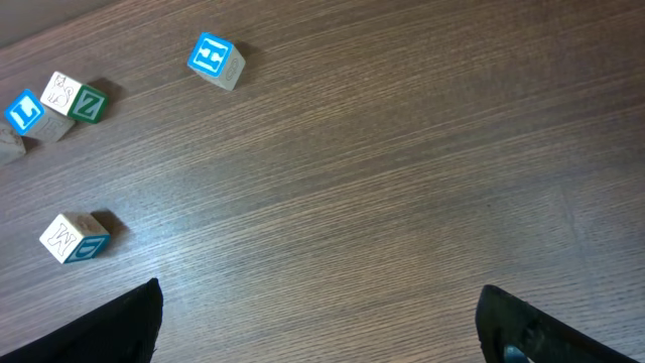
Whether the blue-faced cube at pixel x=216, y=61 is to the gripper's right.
no
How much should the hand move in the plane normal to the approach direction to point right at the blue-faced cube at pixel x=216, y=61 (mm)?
84 millimetres to the left and 50 millimetres up
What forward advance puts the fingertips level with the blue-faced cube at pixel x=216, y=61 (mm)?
203 millimetres
